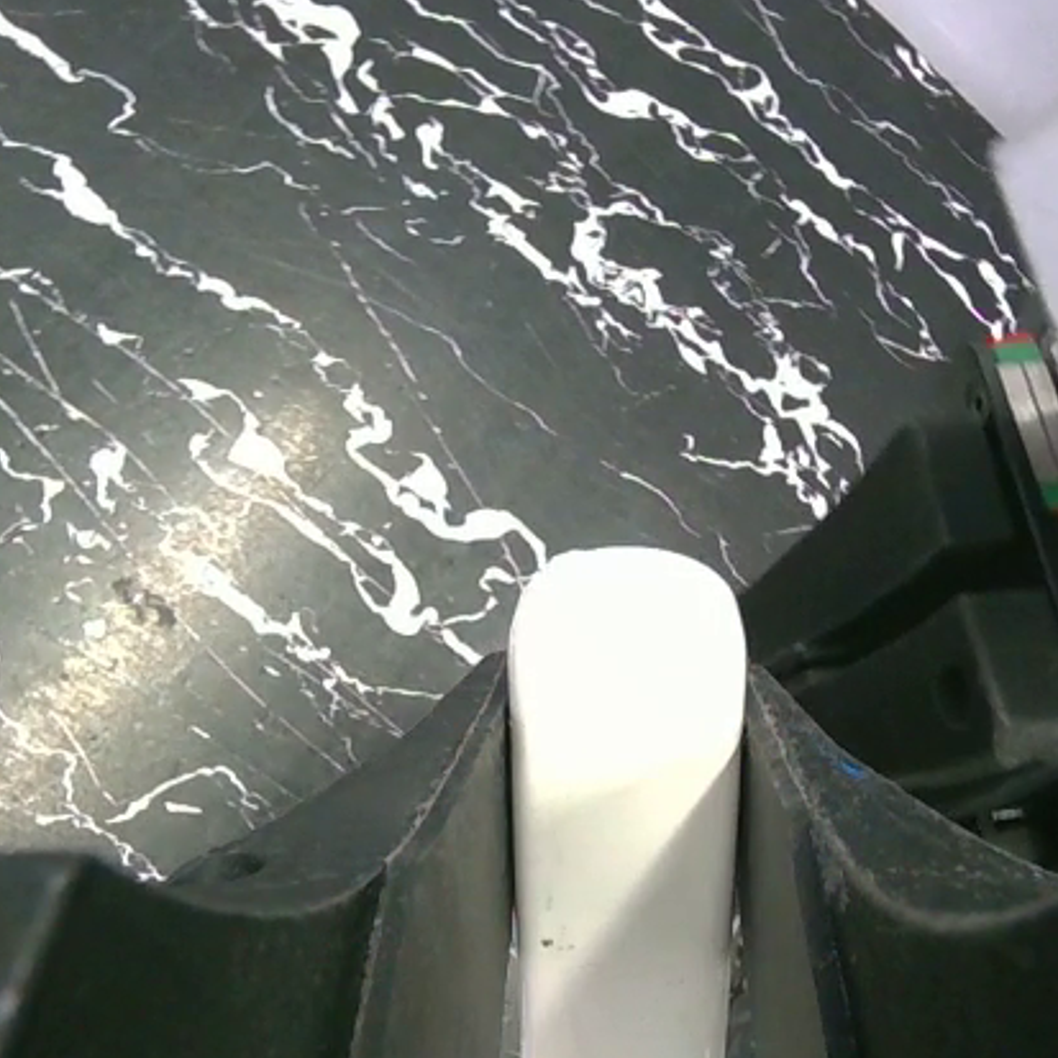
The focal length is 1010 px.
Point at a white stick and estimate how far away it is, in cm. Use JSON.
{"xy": [626, 636], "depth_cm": 11.6}
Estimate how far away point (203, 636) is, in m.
0.338
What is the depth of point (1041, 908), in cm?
4.0
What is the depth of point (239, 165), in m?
0.380
